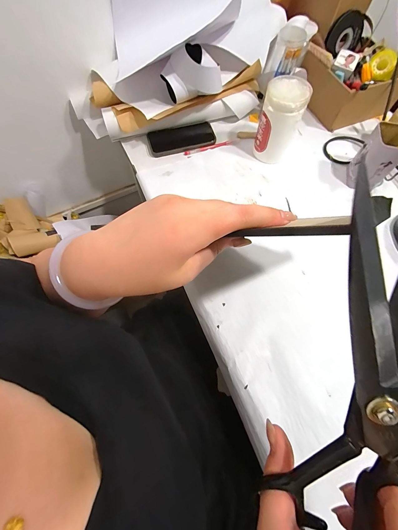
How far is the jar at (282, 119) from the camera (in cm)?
52.7
